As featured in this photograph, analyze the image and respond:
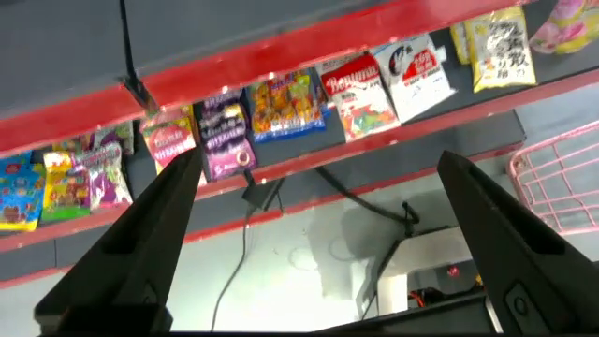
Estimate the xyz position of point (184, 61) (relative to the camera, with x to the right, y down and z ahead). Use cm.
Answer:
(-11.0, -11.1, 29.4)

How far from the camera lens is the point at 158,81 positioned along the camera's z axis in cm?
30.4

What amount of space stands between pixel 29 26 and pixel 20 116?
0.336ft

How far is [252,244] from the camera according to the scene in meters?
1.150

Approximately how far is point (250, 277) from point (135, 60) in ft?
3.199

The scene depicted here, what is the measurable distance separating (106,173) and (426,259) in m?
0.927

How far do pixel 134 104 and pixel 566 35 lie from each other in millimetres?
815

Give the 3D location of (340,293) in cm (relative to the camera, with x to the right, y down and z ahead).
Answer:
(15.2, 42.6, 110.2)

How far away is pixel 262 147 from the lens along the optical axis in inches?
27.27

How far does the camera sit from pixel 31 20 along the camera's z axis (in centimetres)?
33.4

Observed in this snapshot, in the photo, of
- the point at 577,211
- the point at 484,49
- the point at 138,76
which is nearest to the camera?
the point at 138,76

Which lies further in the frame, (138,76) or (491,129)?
(491,129)

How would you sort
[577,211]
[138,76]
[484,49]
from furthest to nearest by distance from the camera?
1. [577,211]
2. [484,49]
3. [138,76]

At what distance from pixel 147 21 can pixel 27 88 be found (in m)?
0.141

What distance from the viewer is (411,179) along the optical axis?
1.064m

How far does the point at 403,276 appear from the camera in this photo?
3.018ft

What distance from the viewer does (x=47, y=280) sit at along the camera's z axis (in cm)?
121.4

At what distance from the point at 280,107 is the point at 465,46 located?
44.0cm

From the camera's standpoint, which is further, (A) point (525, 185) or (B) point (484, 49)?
(A) point (525, 185)

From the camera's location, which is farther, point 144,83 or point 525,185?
point 525,185

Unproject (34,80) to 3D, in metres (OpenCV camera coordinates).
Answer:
(-0.273, -0.099, 0.313)

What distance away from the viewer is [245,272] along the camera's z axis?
1142 millimetres

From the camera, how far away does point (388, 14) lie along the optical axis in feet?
0.950
